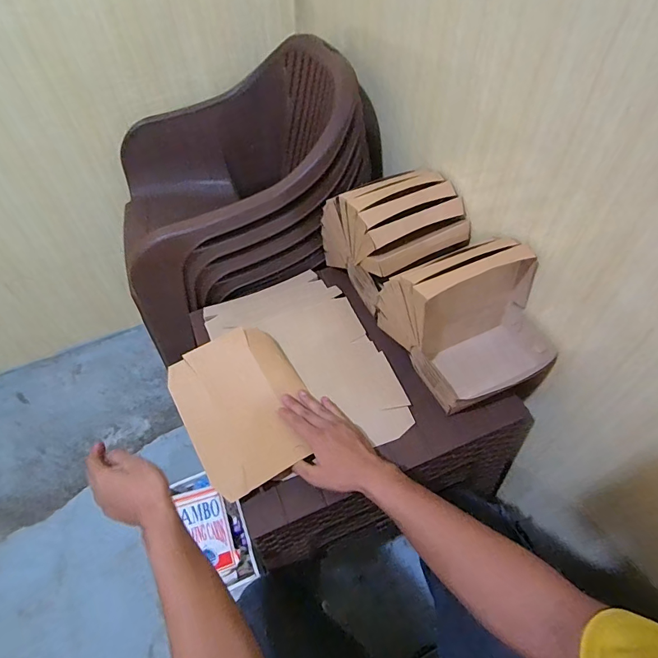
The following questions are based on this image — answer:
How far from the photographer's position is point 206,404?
2.013 feet

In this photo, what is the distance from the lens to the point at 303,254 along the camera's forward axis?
2.807ft

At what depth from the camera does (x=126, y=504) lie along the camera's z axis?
1.562 feet

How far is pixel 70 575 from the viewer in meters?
1.024

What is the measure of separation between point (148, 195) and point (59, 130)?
0.281 m

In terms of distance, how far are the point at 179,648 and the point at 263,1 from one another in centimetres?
136.0

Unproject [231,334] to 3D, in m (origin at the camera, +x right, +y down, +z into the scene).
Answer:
(-0.164, 0.011, 0.680)

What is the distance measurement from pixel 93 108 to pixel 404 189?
92.4 centimetres

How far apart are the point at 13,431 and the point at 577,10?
5.571 feet

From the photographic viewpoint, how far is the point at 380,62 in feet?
2.622

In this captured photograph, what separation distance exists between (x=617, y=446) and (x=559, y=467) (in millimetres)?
131

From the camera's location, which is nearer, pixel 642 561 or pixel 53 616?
pixel 642 561

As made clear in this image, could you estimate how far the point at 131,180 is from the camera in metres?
1.113

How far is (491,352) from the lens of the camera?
663 millimetres

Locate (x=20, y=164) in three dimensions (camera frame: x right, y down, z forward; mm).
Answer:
(-845, -448, 1113)

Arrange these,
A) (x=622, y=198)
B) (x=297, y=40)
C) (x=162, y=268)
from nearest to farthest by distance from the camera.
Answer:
(x=622, y=198)
(x=162, y=268)
(x=297, y=40)

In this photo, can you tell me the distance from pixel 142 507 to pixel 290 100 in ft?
3.104

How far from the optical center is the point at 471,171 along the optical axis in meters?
0.658

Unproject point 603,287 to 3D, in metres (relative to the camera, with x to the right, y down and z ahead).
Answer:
(0.336, -0.051, 0.503)

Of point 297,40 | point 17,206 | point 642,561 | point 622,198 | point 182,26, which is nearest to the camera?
point 622,198

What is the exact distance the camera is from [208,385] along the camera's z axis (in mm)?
632

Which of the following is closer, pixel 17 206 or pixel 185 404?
pixel 185 404
